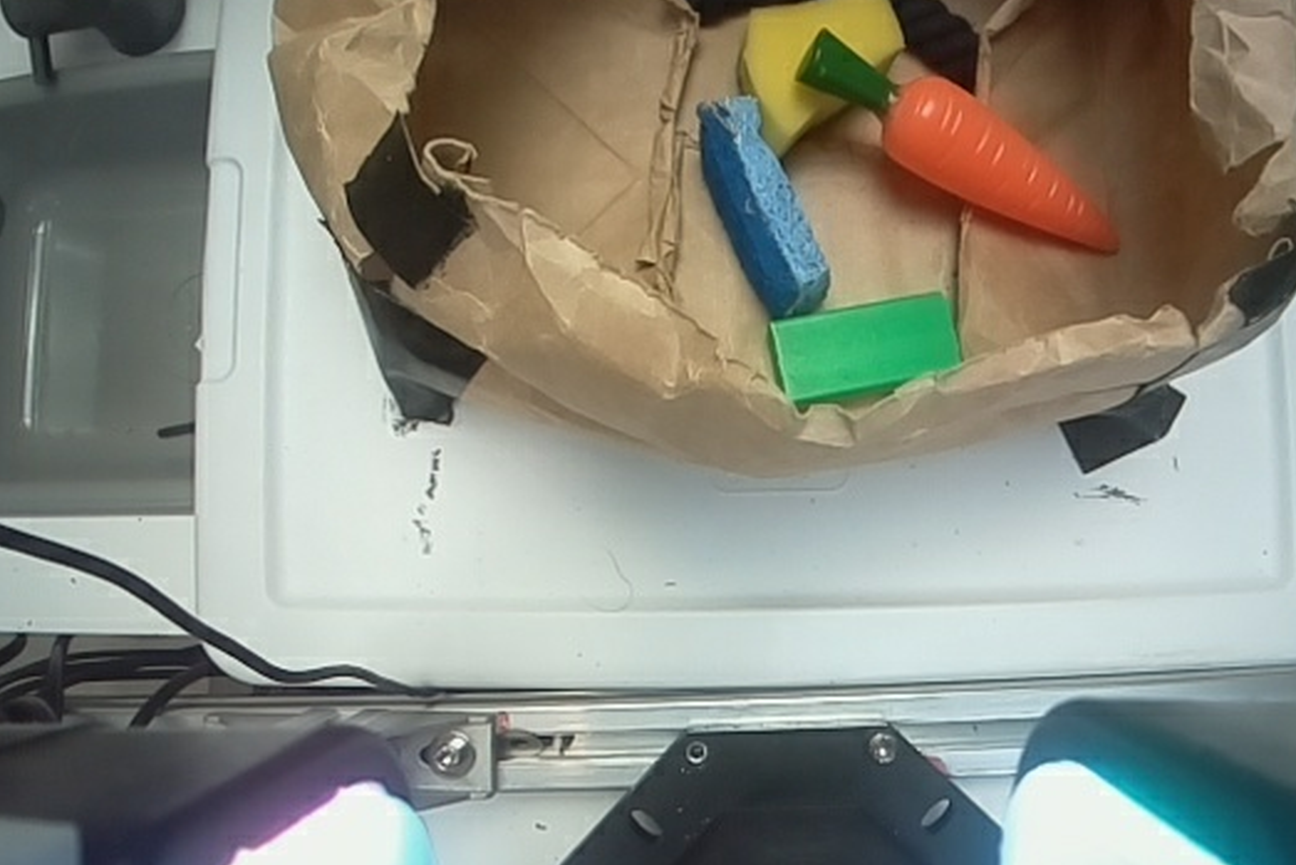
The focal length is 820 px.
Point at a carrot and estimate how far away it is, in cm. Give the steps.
Pixel: (994, 164)
Edges: (938, 188), (987, 107)
Size in the image = √((987 - 938)² + (188 - 107)²) = 95 px
Real size ≈ 2.8 cm
Depth = focal length · real size / size in the image = 820 · 2.8 / 95 = 24.2 cm
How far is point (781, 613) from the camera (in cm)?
27.4
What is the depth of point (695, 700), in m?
0.27
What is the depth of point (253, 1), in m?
0.30
